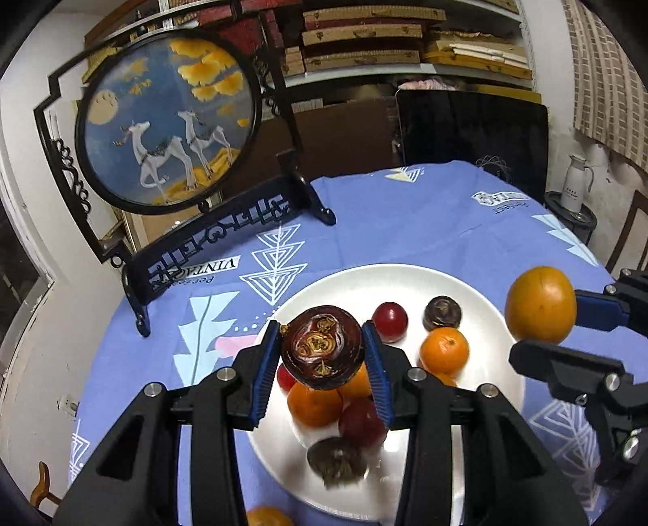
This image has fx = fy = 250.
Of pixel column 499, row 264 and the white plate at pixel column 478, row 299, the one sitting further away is pixel column 499, row 264.
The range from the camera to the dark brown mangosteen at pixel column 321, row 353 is 102 millimetres.
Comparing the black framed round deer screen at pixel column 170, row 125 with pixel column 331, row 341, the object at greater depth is the black framed round deer screen at pixel column 170, row 125.
